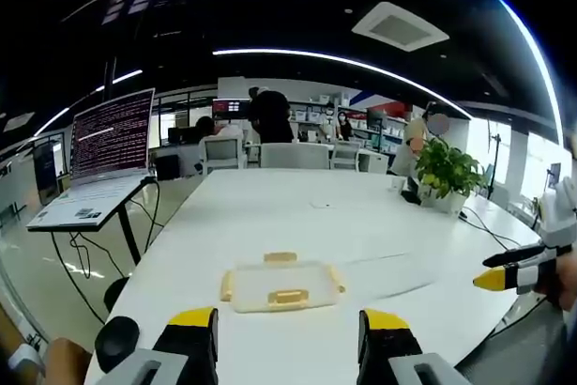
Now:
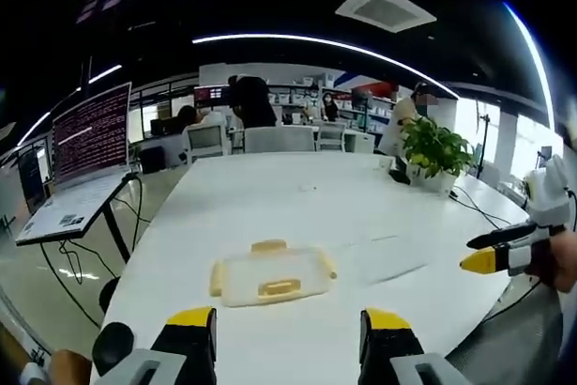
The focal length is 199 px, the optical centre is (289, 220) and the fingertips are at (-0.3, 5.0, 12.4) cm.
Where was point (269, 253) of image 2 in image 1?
[280, 264]
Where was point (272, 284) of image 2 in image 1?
[282, 293]
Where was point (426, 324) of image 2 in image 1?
[433, 337]
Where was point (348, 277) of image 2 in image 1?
[356, 291]
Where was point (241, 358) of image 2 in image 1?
[246, 362]
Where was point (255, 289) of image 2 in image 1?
[265, 297]
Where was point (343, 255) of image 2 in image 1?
[352, 271]
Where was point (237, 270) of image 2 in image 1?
[248, 277]
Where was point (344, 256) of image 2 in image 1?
[353, 271]
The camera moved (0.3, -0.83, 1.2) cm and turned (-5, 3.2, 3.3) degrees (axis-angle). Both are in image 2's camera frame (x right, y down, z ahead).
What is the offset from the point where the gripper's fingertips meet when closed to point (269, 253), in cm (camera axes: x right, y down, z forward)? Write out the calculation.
Match in image 1: (280, 264)
Lens distortion: small
Corrected for the turn = (280, 264) rotated by (5, -3.2, -3.3) degrees = (271, 247)
Disparity in y = 247 - 253 = -6 px, too small to triangulate
Estimated depth ≈ 36.7 cm
Right of the camera = (x - centre x) × depth / focal length = (269 - 289) × 36.7 / 199 = -3.7 cm
Down from the camera = (y - centre y) × depth / focal length = (253 - 220) × 36.7 / 199 = 6.1 cm
From the fingertips = (right, down, depth) - fingertips = (-3.7, 6.1, 36.7) - (-0.3, 5.0, 12.4) = (-3.4, 1.1, 24.3) cm
Would closing now pinch that exact spot? no
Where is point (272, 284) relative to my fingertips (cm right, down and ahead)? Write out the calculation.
Match in image 1: (282, 293)
Lens distortion: small
Corrected for the turn = (282, 293) rotated by (5, -3.2, -3.3) degrees = (275, 275)
Disparity in y = 275 - 284 = -9 px, too small to triangulate
Estimated depth ≈ 26.4 cm
Right of the camera ≈ -2.3 cm
Down from the camera ≈ 9.0 cm
From the fingertips = (right, down, depth) - fingertips = (-2.3, 9.0, 26.4) - (-0.3, 5.0, 12.4) = (-2.0, 4.0, 14.0) cm
Would closing now pinch that exact spot? no
